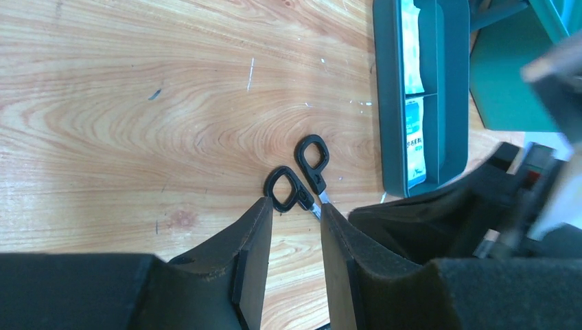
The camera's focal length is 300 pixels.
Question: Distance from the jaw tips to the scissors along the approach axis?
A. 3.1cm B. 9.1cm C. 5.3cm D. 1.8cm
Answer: C

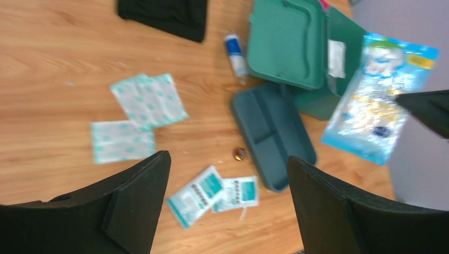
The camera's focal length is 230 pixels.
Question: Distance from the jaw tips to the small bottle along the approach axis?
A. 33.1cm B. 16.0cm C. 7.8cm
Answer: A

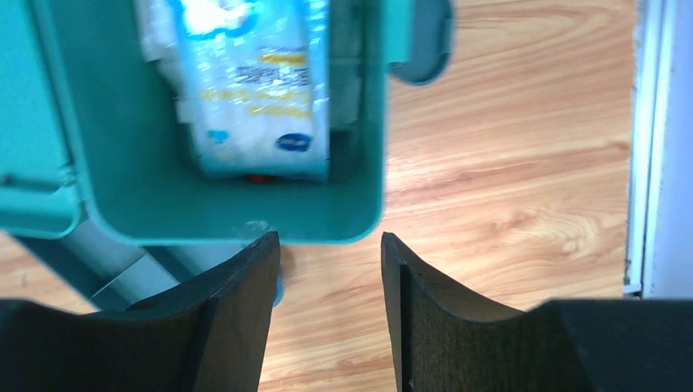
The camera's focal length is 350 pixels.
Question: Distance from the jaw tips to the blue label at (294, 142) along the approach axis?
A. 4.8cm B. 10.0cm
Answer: B

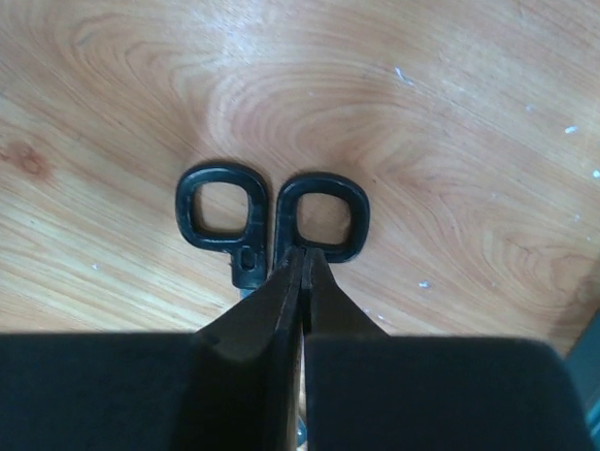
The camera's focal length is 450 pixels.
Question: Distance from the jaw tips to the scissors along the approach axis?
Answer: 0.6cm

